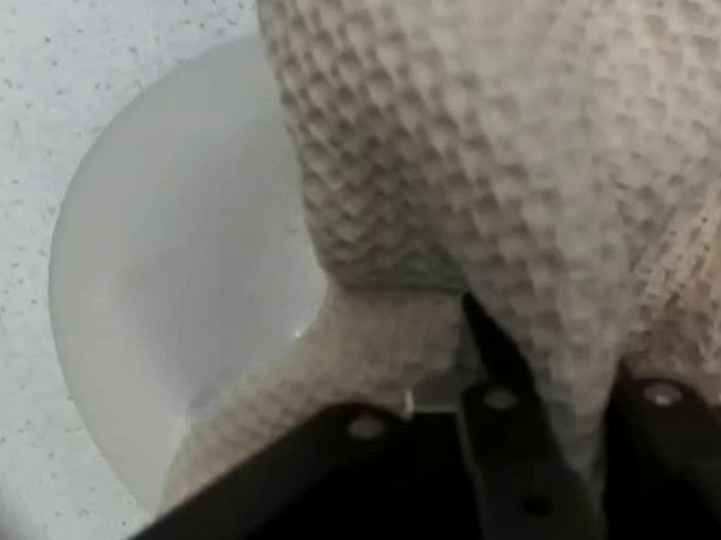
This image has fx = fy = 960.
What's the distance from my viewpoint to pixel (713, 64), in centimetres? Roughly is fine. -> 15 cm
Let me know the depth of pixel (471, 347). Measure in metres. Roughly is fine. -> 0.15 m
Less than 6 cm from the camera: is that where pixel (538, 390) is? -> Nope
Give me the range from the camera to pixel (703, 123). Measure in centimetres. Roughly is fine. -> 15 cm
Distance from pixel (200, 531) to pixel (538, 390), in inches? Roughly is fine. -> 2 in
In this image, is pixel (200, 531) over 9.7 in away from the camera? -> Nope
